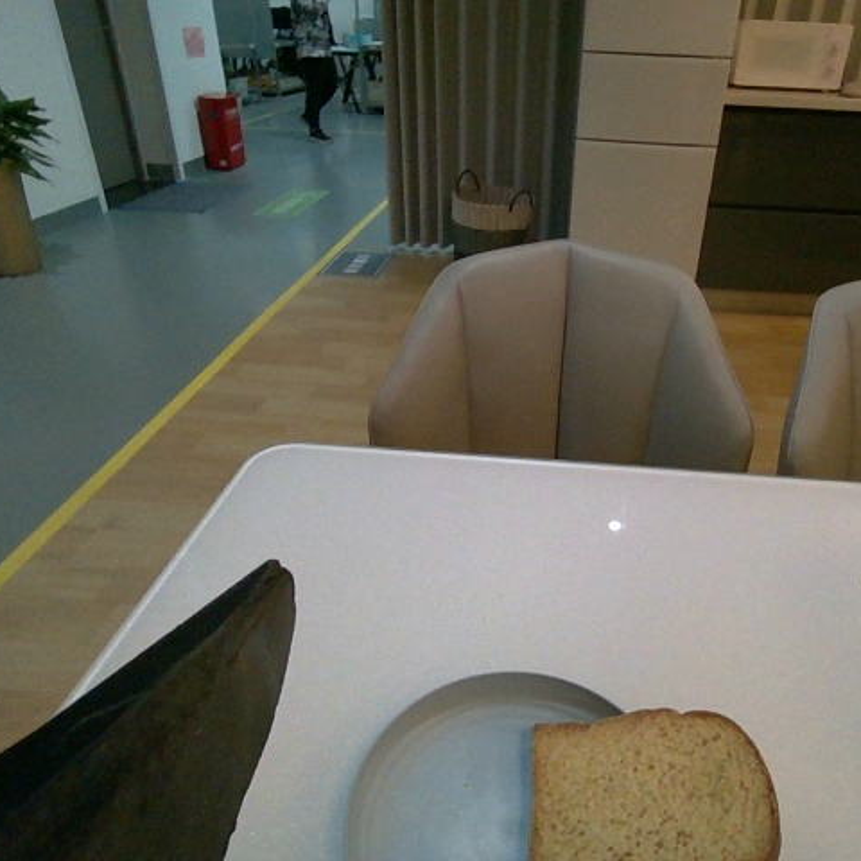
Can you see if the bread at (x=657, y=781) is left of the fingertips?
No.
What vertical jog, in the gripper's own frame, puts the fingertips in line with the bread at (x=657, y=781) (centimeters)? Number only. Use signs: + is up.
-31.0
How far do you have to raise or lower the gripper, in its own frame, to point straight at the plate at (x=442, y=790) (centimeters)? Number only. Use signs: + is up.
-34.8
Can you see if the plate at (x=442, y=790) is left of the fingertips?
Yes.
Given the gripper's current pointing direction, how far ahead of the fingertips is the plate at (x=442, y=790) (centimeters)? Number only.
20.3
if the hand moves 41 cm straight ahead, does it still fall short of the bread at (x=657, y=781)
No.
